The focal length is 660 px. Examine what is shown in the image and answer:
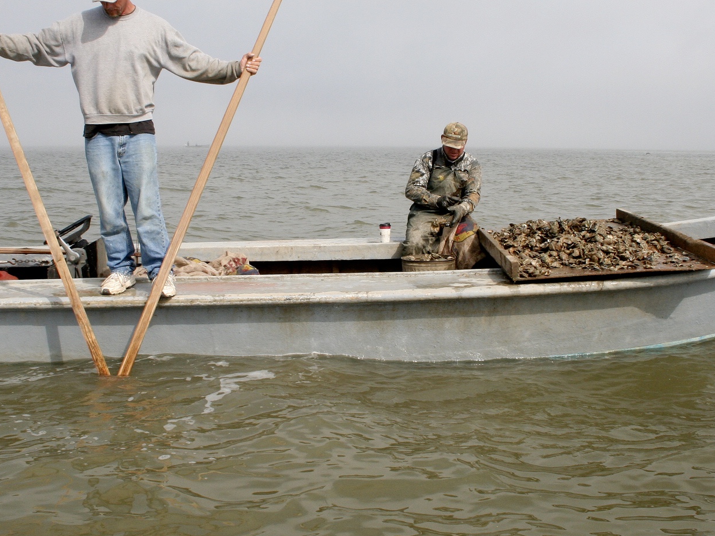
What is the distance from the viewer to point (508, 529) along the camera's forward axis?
3.15 meters

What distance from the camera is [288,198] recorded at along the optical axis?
2034cm

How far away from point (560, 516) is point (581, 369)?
1.89 m

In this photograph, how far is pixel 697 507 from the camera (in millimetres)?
3336

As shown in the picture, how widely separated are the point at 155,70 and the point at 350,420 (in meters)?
2.64

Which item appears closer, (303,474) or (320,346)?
(303,474)

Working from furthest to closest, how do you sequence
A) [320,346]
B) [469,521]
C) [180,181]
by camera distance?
[180,181] > [320,346] > [469,521]

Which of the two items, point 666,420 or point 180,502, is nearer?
point 180,502

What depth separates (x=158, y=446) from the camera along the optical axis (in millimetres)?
3862

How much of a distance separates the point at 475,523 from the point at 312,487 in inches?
33.3

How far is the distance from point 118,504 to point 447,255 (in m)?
3.37

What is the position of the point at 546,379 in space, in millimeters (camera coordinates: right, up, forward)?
(1377, -806, 4806)

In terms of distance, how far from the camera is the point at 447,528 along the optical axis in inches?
124

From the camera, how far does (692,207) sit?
17334 millimetres

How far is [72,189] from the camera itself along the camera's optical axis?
2354 centimetres

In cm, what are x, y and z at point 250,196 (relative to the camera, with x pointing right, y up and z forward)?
(-347, 234, 2135)

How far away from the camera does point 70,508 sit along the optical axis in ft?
10.8

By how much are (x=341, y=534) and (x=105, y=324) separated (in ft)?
8.09

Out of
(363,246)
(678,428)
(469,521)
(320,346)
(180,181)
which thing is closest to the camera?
(469,521)

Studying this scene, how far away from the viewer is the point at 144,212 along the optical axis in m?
4.53

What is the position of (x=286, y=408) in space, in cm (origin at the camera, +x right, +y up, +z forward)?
(-45, -90, 431)

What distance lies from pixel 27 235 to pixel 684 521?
40.0ft
